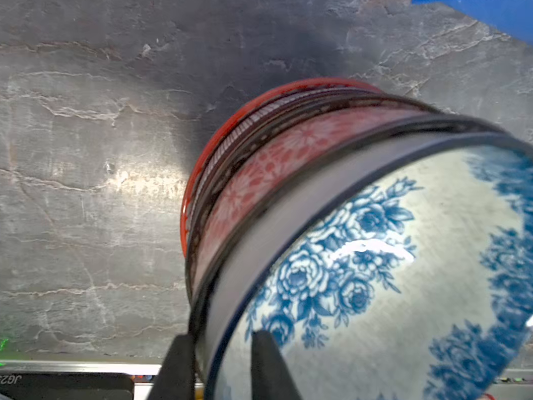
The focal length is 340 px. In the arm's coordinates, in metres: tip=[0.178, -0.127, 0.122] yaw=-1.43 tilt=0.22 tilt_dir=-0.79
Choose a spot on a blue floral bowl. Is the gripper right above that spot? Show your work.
Blue floral bowl: at (380, 282)
Spot straight below the gripper: (178, 186)
Gap right in the picture ≈ 0.079 m
Gap up in the picture ≈ -0.015 m
Picture right, in the arm's axes = (cos(yaw), sin(yaw)) = (cos(-1.43), sin(-1.43)) = (0.140, -0.990)
Picture up, in the arm's axes = (-sin(yaw), cos(yaw)) = (0.990, 0.140)
Move = gap right × picture right + gap up × picture up = 0.079 × (0.140, -0.990) + (-0.015) × (0.990, 0.140) = (-0.004, -0.080) m
Target = tip + move = (0.178, -0.127) + (-0.004, -0.080) = (0.174, -0.207) m
Distance to move = √((-0.004)² + (-0.080)²) = 0.080 m
Lined up (within 0.02 m)? 0.080 ≥ 0.02, so no
